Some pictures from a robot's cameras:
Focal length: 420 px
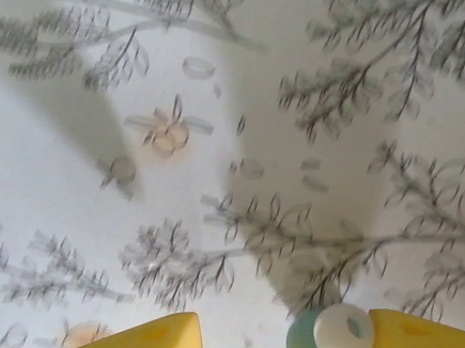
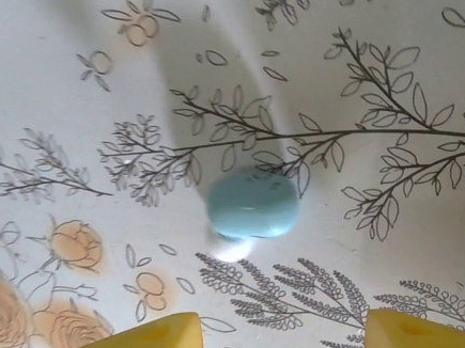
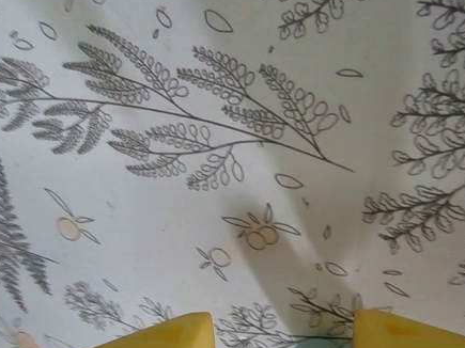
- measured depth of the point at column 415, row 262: 0.086 metres.
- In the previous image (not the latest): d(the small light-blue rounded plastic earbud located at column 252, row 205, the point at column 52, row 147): 0.061 metres.
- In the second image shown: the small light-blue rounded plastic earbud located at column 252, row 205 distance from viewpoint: 0.101 metres.
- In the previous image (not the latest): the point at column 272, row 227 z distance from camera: 0.102 metres.
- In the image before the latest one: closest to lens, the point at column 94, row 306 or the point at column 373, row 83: The point at column 373, row 83.
